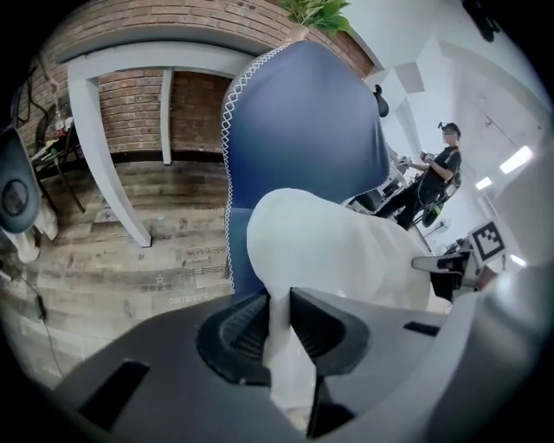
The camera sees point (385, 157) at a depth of 300 millimeters.
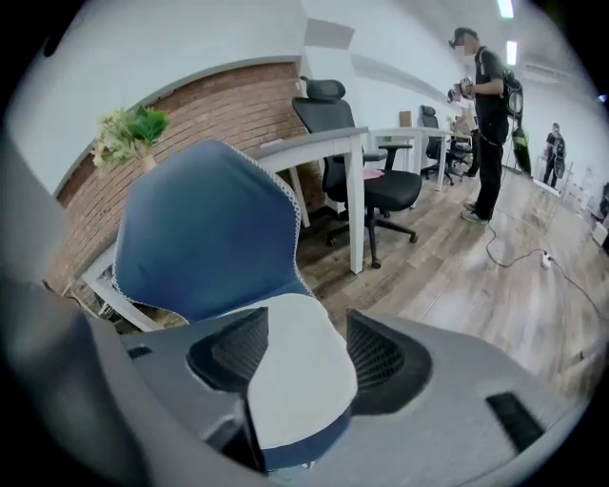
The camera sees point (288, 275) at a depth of 378 millimeters.
